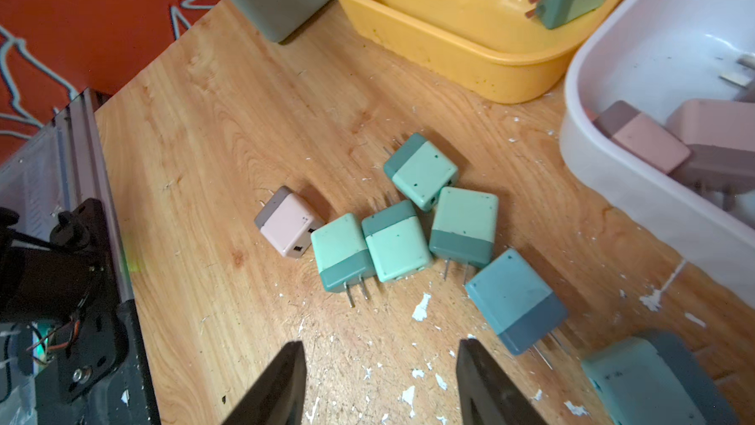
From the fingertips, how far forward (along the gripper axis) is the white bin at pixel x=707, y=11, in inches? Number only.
6.5
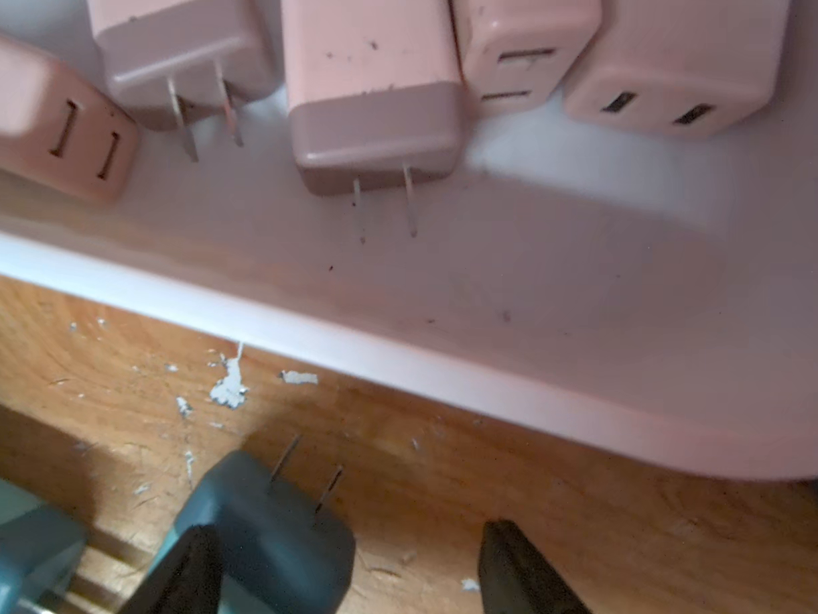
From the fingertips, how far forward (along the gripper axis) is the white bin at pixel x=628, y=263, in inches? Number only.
2.1
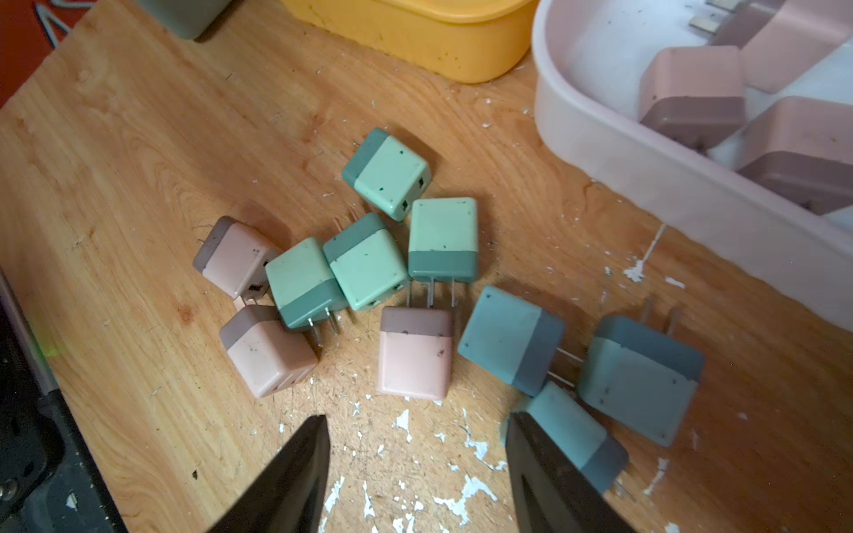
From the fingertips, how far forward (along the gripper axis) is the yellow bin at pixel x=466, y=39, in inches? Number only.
5.7
